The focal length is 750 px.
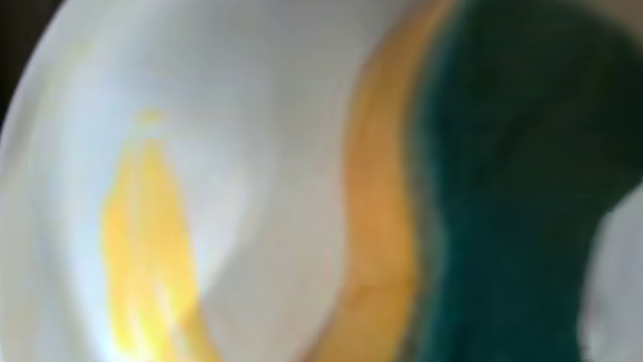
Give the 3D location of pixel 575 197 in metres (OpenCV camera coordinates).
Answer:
(0.055, 0.004, 0.180)

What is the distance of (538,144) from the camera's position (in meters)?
0.18

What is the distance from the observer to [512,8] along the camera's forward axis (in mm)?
178

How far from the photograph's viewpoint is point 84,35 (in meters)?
0.16

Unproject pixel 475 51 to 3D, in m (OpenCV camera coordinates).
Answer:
(0.032, -0.027, 0.176)

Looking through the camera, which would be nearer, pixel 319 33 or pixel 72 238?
pixel 72 238

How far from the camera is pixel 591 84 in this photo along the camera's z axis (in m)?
0.18

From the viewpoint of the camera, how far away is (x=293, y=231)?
0.19 m

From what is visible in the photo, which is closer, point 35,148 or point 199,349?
point 35,148

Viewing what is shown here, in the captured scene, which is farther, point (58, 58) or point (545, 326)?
point (545, 326)

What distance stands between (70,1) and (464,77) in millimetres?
86

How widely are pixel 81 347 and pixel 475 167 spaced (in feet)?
0.32

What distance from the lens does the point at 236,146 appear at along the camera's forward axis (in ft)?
0.60

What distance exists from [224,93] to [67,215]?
4.8 centimetres

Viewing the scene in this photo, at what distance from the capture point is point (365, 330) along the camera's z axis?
0.18m

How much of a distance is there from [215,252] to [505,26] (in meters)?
0.08

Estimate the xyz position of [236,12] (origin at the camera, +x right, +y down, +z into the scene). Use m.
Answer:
(-0.021, -0.040, 0.182)

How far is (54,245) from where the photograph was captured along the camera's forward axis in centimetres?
16.1

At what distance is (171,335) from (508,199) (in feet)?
0.27

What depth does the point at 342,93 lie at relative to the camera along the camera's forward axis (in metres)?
0.19

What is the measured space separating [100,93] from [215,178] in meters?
0.04
